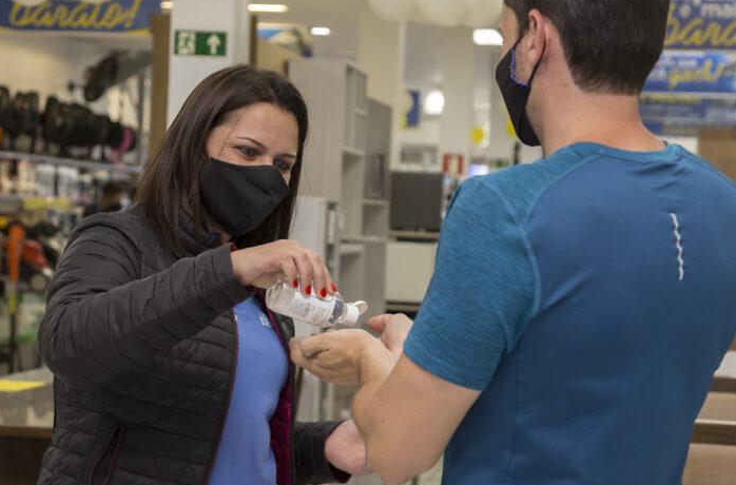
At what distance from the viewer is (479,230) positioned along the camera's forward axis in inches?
50.6

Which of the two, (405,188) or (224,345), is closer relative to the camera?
(224,345)

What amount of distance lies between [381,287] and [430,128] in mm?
20064

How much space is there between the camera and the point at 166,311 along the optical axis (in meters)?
1.65

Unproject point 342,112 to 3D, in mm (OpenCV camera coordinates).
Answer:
(-152, -767, 6766)

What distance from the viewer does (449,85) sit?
14.8 m

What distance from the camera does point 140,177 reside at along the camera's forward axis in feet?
7.22

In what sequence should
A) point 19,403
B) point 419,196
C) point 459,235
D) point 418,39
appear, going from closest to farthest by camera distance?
1. point 459,235
2. point 19,403
3. point 419,196
4. point 418,39

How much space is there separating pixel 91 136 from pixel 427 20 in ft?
19.0

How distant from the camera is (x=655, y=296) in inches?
51.6

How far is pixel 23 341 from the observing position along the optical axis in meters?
11.1

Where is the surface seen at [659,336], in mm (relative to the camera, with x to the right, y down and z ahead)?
(339, 110, 1330)

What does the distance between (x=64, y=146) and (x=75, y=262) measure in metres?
10.9

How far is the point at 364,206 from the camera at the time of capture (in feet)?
26.2

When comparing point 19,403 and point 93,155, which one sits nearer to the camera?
point 19,403

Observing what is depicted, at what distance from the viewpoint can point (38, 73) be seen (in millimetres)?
17983

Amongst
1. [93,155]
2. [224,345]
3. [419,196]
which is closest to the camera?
[224,345]

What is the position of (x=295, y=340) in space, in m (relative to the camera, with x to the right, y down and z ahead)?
(-0.11, 0.16, 1.83)

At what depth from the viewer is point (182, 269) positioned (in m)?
1.67

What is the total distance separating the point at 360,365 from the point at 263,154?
686 millimetres

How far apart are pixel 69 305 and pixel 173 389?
0.24 metres

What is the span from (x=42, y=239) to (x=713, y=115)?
12.7m

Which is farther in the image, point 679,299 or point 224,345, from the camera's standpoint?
point 224,345
